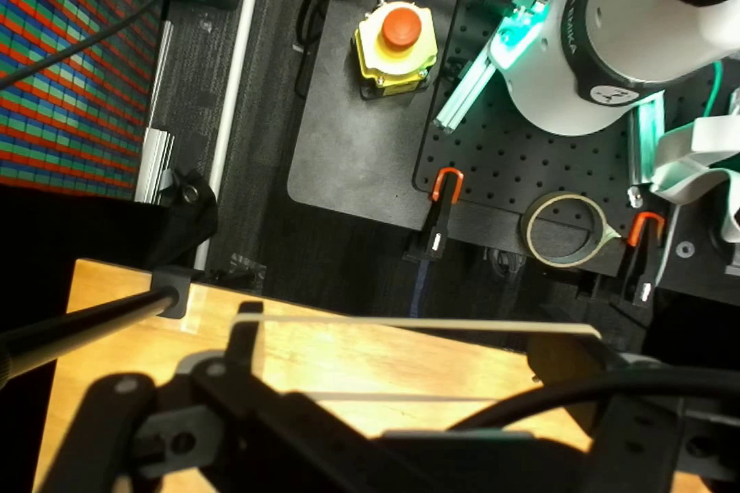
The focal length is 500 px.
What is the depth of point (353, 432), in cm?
8.8
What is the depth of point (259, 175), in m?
1.445
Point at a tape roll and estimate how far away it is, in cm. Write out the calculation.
Position in the image: (604, 233)
Edge pixels: (530, 253), (598, 205)
Apparent size = √((598 - 530)² + (253 - 205)²) = 83 px
True size ≈ 8.9 cm
Depth = focal length · true size / apparent size = 500 · 8.9 / 83 = 53.6 cm
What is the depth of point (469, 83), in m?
0.537
